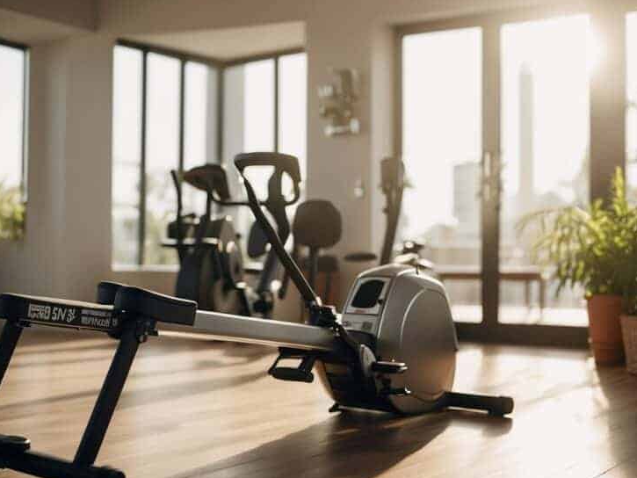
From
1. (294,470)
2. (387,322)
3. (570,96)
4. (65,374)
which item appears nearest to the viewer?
(294,470)

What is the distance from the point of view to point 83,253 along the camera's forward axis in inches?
272

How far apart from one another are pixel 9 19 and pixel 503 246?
397 cm

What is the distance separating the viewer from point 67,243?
683cm

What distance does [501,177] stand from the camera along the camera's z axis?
625 centimetres

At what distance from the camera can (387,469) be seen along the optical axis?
2432 millimetres

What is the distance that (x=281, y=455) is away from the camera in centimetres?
259

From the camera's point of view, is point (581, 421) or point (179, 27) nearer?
point (581, 421)

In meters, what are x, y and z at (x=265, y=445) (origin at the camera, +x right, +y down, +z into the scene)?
(-0.16, 0.63, 2.72)

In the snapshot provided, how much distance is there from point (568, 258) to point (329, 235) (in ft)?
4.97

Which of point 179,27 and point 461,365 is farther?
point 179,27

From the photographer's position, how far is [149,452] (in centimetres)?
258

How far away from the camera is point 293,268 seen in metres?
2.88

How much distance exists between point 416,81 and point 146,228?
2591mm

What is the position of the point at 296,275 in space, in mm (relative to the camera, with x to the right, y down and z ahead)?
(-72, 118, 2901)

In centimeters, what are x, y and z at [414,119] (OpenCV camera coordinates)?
(71, -89, 665)

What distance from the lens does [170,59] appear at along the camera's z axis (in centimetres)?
776

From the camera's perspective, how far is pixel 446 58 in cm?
648

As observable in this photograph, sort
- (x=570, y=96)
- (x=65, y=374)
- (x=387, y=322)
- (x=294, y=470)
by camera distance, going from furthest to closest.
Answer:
(x=570, y=96) > (x=65, y=374) > (x=387, y=322) > (x=294, y=470)

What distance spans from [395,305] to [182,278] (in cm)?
242

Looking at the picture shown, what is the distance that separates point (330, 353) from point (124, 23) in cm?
480

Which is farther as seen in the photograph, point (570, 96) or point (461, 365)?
point (570, 96)

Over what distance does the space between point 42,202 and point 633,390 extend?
4739mm
